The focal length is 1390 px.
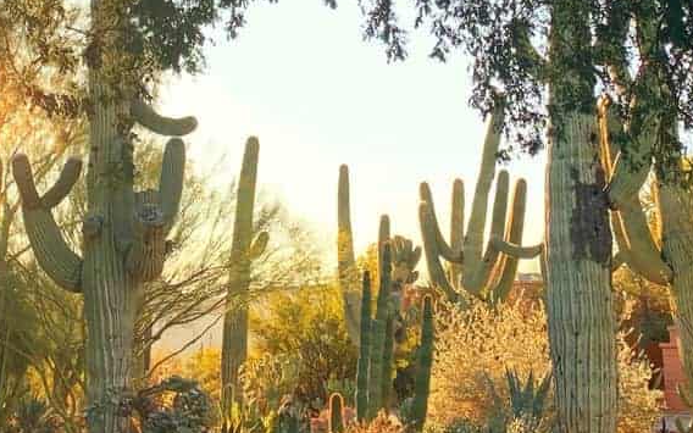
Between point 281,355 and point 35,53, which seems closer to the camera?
point 35,53

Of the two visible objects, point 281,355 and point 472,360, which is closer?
point 472,360

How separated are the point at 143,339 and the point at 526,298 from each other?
1164 cm

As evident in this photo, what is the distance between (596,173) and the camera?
11897mm

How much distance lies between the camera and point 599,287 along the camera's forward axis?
38.3ft

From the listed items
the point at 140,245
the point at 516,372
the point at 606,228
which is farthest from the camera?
the point at 516,372

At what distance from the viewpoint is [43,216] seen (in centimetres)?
1495

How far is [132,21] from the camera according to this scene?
22.7ft

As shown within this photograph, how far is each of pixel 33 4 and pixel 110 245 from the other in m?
7.38

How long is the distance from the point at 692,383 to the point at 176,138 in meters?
7.81

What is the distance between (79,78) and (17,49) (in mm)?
12710

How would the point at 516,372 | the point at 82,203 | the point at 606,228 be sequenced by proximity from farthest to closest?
the point at 82,203 > the point at 516,372 > the point at 606,228

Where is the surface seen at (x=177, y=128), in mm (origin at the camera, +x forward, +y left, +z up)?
(14773, 1804, 936)

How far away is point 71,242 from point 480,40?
15.0 m

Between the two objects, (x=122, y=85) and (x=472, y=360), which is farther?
(x=472, y=360)

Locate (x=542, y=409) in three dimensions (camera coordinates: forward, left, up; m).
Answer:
(14.46, -2.03, -2.01)

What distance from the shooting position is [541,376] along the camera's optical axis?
1736 centimetres

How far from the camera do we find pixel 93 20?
822 centimetres

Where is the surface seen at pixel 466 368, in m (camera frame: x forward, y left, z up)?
(17.71, -1.53, -1.95)

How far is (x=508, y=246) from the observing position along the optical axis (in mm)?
24387

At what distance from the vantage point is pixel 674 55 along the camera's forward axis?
599 cm

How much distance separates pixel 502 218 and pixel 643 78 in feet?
69.4

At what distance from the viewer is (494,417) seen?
44.4 ft
